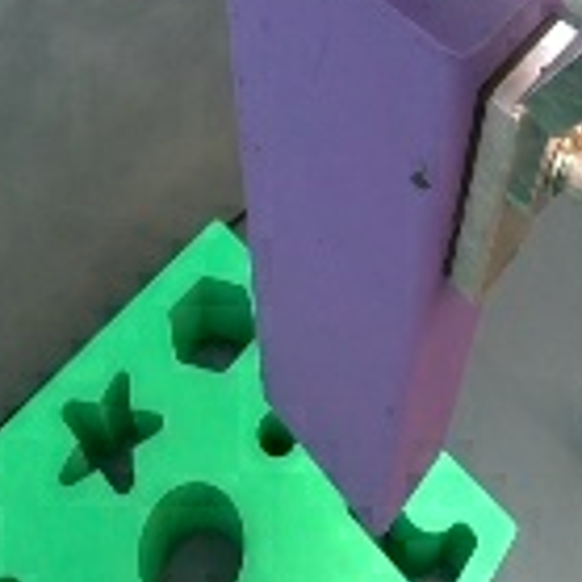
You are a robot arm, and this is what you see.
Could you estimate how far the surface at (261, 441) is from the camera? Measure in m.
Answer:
0.368 meters
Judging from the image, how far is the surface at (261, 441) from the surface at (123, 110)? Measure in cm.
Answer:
18.7 centimeters
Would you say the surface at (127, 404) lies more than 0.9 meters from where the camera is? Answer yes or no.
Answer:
No
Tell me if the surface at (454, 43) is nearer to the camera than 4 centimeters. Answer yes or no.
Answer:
No
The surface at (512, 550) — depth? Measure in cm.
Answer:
37.8 centimeters
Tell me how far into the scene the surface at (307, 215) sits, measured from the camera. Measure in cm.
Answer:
16.2 centimeters
